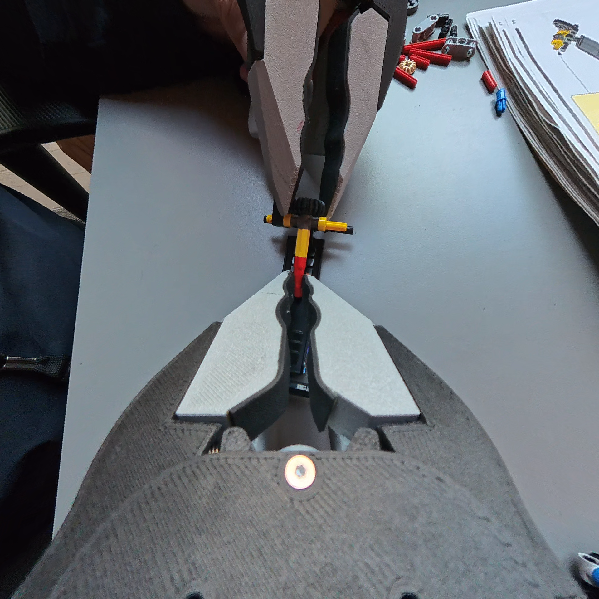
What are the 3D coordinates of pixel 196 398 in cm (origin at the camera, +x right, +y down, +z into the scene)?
(-2.8, 2.7, 6.8)

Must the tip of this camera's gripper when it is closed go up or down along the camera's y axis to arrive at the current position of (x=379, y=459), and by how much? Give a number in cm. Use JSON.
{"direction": "down", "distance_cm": 4.7}

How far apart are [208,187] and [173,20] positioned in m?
0.115

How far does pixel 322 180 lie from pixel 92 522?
0.157 meters

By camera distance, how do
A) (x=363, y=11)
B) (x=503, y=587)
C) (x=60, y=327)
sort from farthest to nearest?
(x=60, y=327) → (x=363, y=11) → (x=503, y=587)

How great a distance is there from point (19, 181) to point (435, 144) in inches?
60.01

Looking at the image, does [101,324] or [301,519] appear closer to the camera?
[301,519]

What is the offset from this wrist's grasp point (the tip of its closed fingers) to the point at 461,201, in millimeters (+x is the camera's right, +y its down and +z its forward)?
(105, -50, 9)

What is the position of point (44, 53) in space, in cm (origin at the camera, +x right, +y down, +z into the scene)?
(-20.3, -19.5, 20.0)

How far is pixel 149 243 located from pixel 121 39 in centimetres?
15.4

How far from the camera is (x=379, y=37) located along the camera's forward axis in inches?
5.05

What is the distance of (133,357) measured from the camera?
0.161 m

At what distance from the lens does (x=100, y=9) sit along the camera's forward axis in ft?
0.568

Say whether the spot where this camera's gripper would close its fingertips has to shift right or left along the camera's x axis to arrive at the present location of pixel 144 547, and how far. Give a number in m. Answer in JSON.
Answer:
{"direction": "left", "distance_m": 0.024}

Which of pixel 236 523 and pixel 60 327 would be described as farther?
pixel 60 327

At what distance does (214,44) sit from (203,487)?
27.4 cm

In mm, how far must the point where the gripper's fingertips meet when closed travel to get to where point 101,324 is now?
137

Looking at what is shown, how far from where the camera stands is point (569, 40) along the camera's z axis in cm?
17.4

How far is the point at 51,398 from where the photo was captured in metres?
0.183

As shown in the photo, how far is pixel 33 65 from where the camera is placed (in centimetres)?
21.0

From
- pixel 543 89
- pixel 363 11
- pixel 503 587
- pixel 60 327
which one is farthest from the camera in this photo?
pixel 60 327

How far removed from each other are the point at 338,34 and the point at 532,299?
174 mm

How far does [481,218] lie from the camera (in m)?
0.158

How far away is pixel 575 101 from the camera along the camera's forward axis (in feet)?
0.510

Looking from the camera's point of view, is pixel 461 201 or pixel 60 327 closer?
pixel 461 201

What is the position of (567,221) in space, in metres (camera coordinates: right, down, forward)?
(0.161, -0.047, 0.151)

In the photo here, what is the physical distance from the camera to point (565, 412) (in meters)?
0.127
